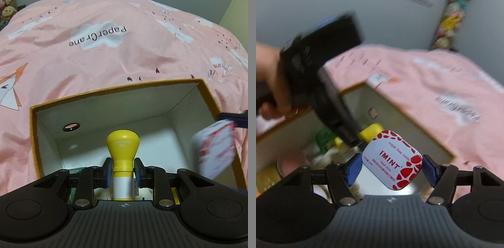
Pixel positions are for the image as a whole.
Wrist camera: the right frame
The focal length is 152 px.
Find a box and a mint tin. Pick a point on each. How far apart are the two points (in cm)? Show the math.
Box: at (407, 119), depth ≈ 26.3 cm
Mint tin: at (392, 159), depth ≈ 13.1 cm
Offset in the image plane ≈ 4.6 cm
Depth offset = 26.3 - 13.1 = 13.2 cm
Total distance = √(offset in the image plane² + depth offset²) = √(4.6² + 13.2²) = 14.0 cm
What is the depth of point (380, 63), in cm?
56.5
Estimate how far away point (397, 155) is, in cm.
13.2
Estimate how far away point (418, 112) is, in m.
0.450
